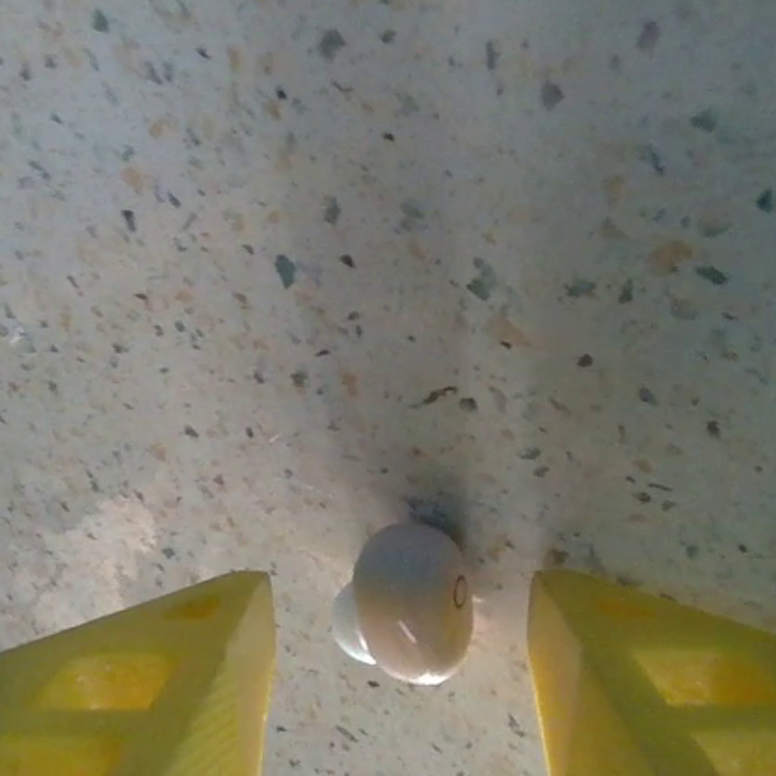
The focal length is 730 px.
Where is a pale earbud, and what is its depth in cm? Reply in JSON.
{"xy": [406, 607], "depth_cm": 9.0}
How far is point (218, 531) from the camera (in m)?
0.127
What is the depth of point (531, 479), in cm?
8.7
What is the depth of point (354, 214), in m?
0.084
